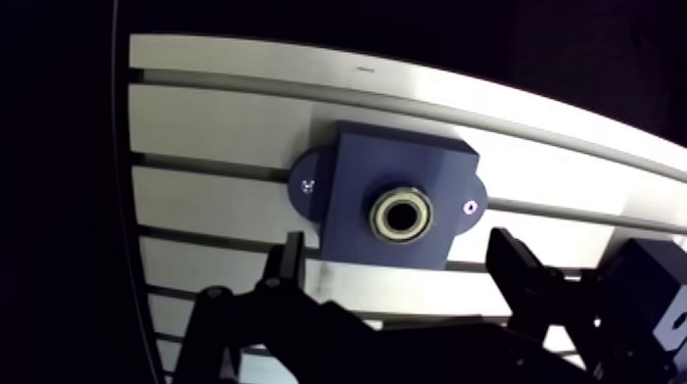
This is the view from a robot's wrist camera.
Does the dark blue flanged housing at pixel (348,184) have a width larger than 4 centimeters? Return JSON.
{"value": true}

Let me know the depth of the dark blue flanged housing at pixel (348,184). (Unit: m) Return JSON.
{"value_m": 0.198}

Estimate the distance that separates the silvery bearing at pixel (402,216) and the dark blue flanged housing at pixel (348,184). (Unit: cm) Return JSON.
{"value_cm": 3.4}

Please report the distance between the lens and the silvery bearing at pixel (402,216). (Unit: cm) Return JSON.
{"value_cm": 20.4}

